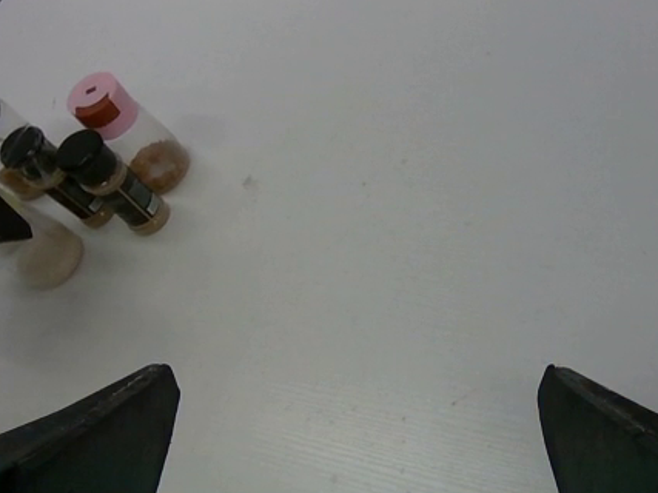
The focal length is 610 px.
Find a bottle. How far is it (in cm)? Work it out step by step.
Location: (100, 102)
Opposite edges: (79, 82), (179, 180)
Span in pixels = √((179 - 79)² + (180 - 82)²) = 140 px
True span ≈ 11.5 cm
Distance = focal length × true span / span in pixels = 610 × 11.5 / 140 = 50.1 cm
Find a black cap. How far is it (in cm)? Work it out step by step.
Location: (87, 159)
Opposite edges: (67, 139), (107, 179)
Span in pixels = √((107 - 67)² + (179 - 139)²) = 57 px
True span ≈ 4.4 cm
Distance = focal length × true span / span in pixels = 610 × 4.4 / 57 = 47.1 cm
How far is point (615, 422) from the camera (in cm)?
10.3
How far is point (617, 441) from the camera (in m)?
0.102
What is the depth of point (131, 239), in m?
0.553
